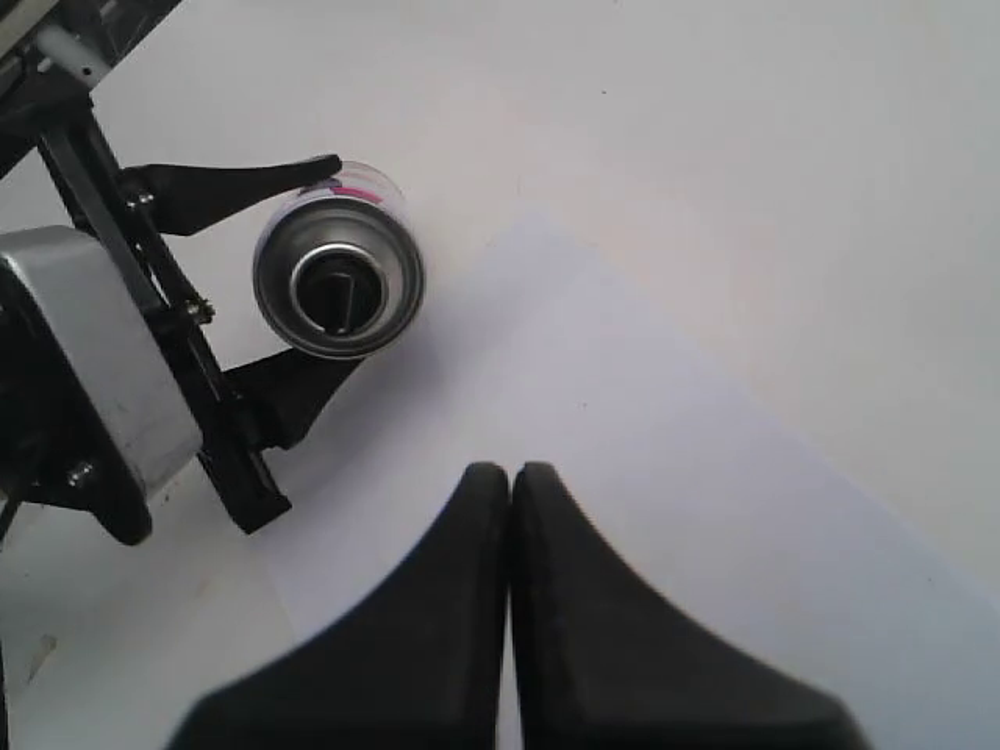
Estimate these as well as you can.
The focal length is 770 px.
<question>For a two-finger grasp, how wide is the can at (338,261)?</question>
<answer>Around 5.9 centimeters, I'd say.</answer>
<question>What's the depth of the paper at (542,360) in this frame?</question>
<answer>Looks like 37.7 centimeters.</answer>
